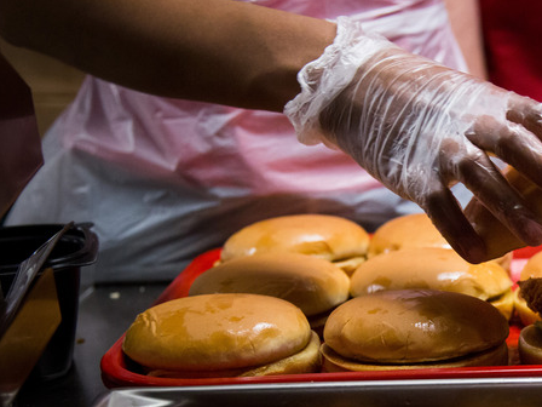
1. Along its longest axis, how long is the hamburger bun seen at (222, 337)?
109 millimeters
2. Where along the depth axis is the clear plastic glove seen at (443, 135), counting from the camera?
626 millimeters
3. Say the depth of the hamburger bun seen at (222, 337).
627 millimeters
